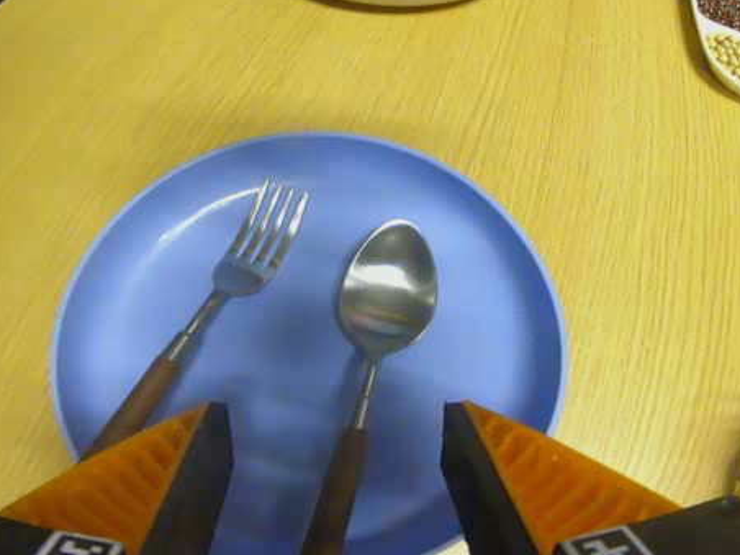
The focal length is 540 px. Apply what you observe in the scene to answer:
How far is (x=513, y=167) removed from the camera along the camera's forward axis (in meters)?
0.256

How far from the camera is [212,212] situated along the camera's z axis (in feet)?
0.775

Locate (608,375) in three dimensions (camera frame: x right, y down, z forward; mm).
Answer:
(101, 50, 210)

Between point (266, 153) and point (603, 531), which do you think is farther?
point (266, 153)

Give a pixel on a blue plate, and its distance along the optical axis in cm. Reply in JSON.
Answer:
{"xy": [459, 288], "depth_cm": 22.2}

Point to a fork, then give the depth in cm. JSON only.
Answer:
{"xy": [233, 288], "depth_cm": 22.2}

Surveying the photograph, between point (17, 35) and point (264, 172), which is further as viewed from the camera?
point (17, 35)

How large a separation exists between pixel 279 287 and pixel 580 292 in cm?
13.2

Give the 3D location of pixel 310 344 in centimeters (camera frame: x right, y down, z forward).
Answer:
(-2.4, 3.2, 21.6)

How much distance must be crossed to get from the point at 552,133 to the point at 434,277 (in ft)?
0.390

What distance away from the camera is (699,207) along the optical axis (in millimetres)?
241

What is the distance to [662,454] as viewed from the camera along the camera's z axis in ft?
0.634

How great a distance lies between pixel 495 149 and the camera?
26.1 centimetres

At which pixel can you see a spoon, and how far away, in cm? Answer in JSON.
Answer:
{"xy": [374, 336], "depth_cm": 21.3}

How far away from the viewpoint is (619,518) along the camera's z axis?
8.7cm

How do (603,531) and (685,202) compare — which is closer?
(603,531)

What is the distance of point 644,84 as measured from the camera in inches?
10.98

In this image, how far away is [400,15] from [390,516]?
323mm

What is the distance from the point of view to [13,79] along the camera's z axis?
11.89 inches

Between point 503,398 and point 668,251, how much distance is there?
0.118m
